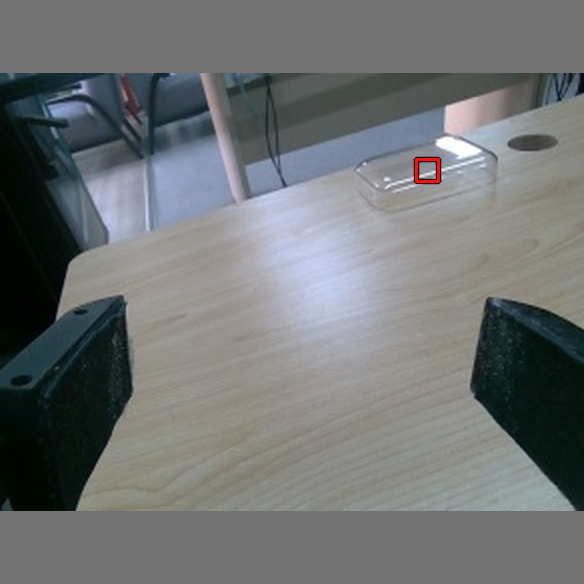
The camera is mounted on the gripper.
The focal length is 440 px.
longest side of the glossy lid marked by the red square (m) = 0.133
